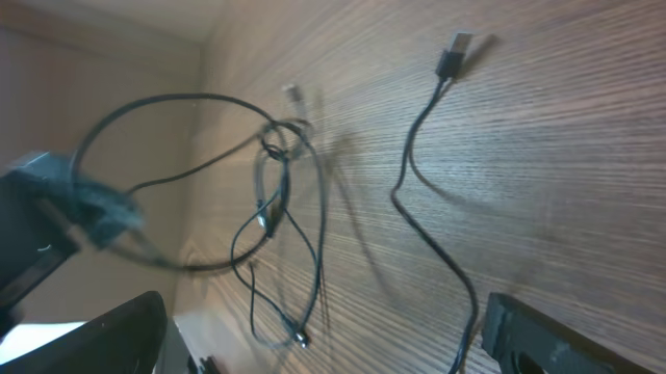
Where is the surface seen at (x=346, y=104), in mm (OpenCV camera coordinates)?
(16, -79, 325)

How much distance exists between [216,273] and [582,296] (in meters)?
0.585

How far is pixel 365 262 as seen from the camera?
0.916 ft

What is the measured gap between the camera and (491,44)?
20.1 centimetres

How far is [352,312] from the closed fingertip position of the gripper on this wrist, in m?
0.207

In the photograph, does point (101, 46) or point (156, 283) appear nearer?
point (101, 46)

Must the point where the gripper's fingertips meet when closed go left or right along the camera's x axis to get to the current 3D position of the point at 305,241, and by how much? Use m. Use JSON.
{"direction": "left", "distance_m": 0.026}

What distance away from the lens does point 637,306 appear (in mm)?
136

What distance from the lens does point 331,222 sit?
1.070 feet

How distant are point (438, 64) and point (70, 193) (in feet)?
0.770

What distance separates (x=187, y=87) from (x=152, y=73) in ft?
0.302

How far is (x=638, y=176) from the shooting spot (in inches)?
5.49

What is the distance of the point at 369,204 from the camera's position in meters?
0.281

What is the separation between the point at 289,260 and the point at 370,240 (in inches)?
5.79

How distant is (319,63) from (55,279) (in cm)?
85.1

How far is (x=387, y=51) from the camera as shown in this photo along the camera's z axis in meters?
0.281

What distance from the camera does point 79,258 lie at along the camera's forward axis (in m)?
0.821

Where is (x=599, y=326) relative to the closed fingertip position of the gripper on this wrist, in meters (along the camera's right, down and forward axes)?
(0.118, 0.026, 0.050)

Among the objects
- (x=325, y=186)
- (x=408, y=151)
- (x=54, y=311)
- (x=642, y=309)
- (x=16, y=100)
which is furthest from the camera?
(x=54, y=311)

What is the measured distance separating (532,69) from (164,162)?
0.915 meters

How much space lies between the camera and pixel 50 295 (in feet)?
2.596

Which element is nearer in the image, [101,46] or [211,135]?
[211,135]

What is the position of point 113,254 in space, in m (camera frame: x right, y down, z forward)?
(-0.553, 0.175, 0.857)

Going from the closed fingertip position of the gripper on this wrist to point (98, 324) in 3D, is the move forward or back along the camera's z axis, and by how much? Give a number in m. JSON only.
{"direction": "back", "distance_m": 0.025}

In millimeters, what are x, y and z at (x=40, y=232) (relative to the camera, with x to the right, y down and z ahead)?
(-174, 28, 201)

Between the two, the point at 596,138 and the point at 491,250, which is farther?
the point at 491,250

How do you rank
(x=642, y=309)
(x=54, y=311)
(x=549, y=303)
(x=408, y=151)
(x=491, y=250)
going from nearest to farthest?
(x=642, y=309) → (x=549, y=303) → (x=491, y=250) → (x=408, y=151) → (x=54, y=311)
